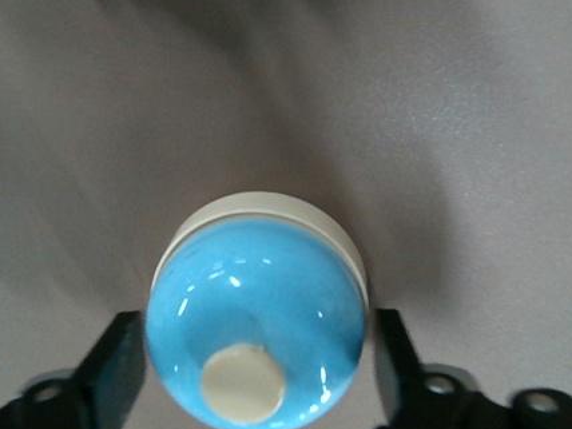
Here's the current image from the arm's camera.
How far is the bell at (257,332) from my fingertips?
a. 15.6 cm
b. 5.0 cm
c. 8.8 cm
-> b
